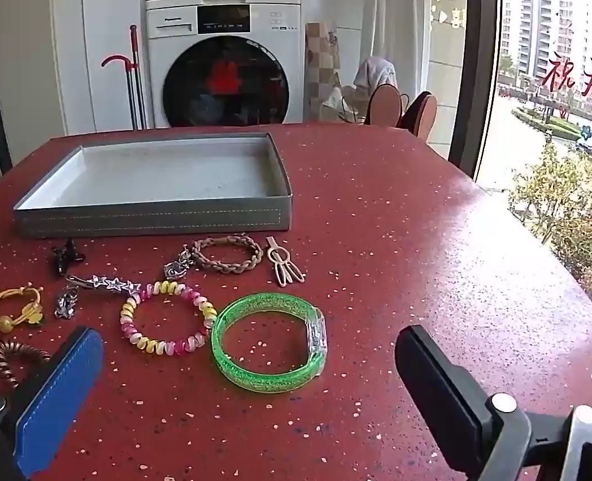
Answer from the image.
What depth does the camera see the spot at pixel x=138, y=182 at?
40.3cm
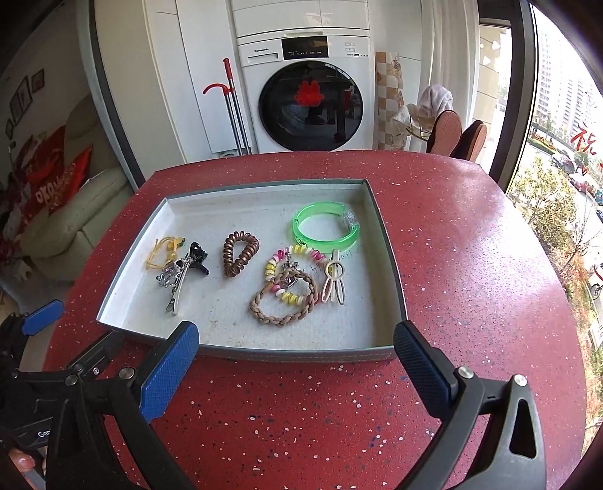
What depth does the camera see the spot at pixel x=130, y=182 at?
92.7cm
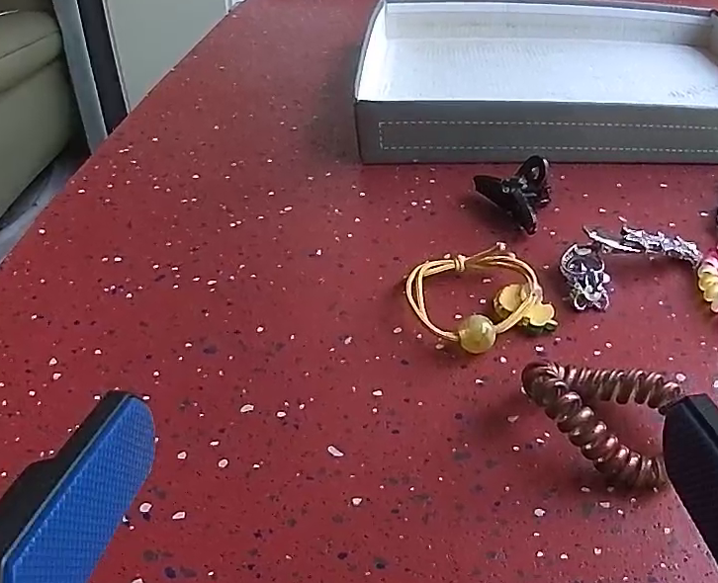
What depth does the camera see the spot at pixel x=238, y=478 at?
18.7cm
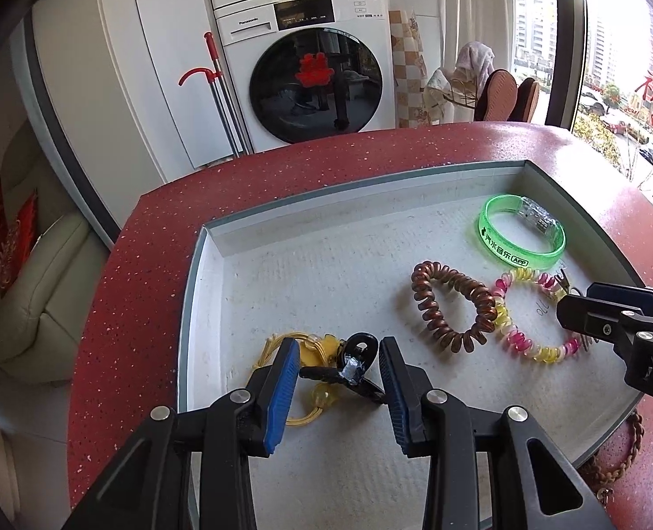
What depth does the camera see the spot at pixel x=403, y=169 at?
25.9cm
